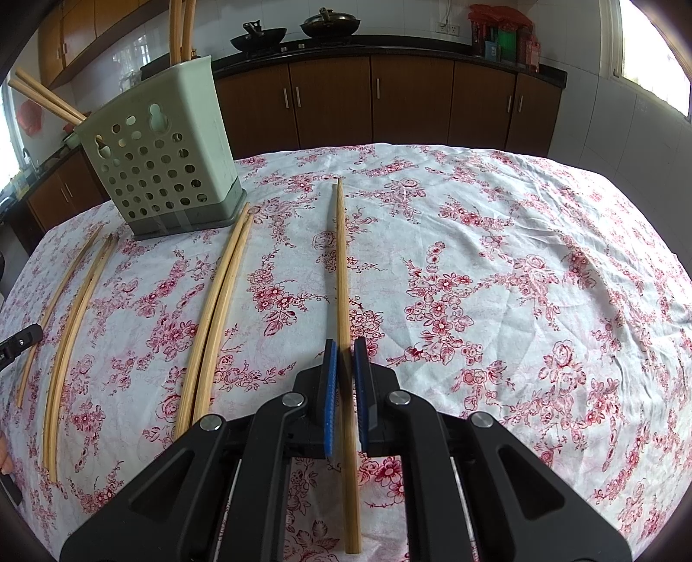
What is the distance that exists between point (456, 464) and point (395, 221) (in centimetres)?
17.2

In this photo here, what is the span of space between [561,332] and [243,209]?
26.2 cm

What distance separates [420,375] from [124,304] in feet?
0.71

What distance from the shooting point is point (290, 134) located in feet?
3.90

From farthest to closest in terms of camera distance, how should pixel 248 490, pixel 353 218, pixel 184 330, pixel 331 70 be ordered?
1. pixel 331 70
2. pixel 353 218
3. pixel 184 330
4. pixel 248 490

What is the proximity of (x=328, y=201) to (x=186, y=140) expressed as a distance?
0.424 ft

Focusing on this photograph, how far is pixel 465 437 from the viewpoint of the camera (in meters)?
0.06

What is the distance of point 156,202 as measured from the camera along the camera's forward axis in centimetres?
18.5

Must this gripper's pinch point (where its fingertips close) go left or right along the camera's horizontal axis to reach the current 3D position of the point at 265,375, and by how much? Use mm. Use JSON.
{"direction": "left", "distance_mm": 42}

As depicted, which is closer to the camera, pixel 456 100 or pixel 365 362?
pixel 365 362

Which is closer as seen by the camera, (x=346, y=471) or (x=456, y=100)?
(x=346, y=471)

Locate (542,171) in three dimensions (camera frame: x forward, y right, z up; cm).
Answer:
(26.7, 26.7, 14.8)

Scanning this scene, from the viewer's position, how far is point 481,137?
3.921 ft

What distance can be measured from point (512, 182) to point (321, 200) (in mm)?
213

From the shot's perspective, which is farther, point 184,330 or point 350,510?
point 184,330

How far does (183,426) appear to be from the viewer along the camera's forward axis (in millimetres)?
99

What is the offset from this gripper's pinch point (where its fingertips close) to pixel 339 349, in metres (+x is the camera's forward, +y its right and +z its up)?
(0.000, -0.004, 0.003)

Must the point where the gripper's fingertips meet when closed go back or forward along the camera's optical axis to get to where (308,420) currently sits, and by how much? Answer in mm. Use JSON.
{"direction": "back", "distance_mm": 56}

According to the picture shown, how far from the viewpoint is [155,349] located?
0.13 meters

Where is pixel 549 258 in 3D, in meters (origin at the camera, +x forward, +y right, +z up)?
(0.167, 0.162, 0.018)

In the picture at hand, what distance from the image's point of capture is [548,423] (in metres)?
0.09

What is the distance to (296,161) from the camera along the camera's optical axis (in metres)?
0.28

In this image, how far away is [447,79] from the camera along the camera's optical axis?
0.96m

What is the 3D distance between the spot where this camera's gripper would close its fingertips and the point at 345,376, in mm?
13

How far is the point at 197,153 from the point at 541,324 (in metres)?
0.26

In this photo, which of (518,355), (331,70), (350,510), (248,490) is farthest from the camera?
(331,70)

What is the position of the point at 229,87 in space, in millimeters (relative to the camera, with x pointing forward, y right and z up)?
(949, -559, 934)
